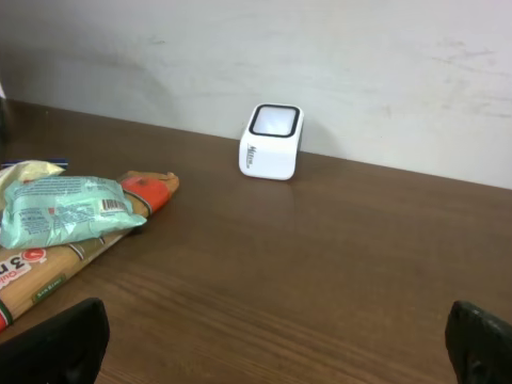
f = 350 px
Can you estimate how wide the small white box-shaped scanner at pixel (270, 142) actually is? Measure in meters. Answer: Roughly 0.089 meters.
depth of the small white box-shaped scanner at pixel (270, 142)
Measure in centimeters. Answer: Depth: 53.2 centimeters.
